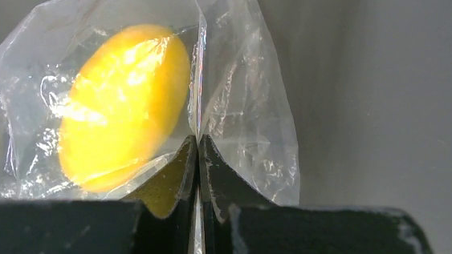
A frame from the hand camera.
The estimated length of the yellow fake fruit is 95 millimeters.
